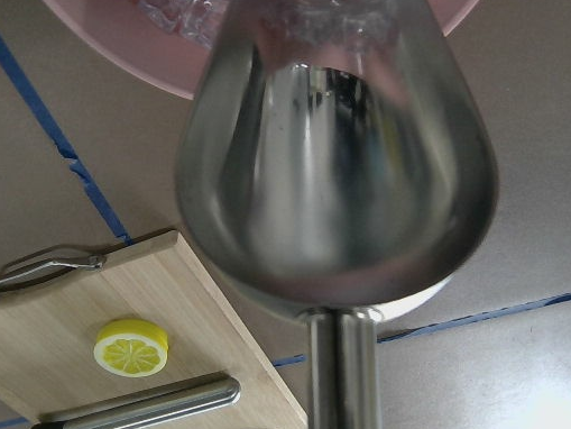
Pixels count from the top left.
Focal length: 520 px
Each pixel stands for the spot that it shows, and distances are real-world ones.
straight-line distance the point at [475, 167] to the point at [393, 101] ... 27 mm
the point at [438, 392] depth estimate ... 559 mm
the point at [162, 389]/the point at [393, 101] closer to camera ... the point at [393, 101]
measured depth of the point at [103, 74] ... 319 mm
